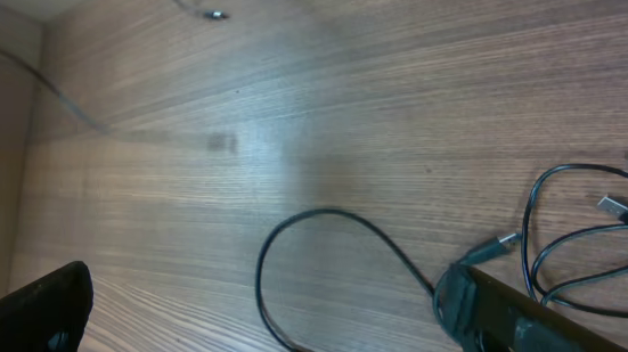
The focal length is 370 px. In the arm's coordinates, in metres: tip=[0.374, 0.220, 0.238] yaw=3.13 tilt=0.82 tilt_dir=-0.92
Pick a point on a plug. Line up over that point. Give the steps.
Plug: at (497, 247)
Going straight down, the gripper lands at: (446, 237)
Error right in the image ≈ 0.036 m
Error up in the image ≈ -0.006 m
Image right, in the arm's axes = (cos(yaw), sin(yaw)) = (cos(3.13), sin(3.13)) = (-1.000, 0.012)
Image up, in the arm's axes = (-sin(yaw), cos(yaw)) = (-0.012, -1.000)
Move = error right × image right + error up × image up = 0.036 × (-1.000, 0.012) + (-0.006) × (-0.012, -1.000) = (-0.036, 0.006) m
Target = tip + move = (0.374, 0.220) + (-0.036, 0.006) = (0.338, 0.226) m
Length of the move = √((-0.036)² + 0.006²) = 0.036 m
Lined up to begin with (within 0.02 m)? 0.036 ≥ 0.02, so no
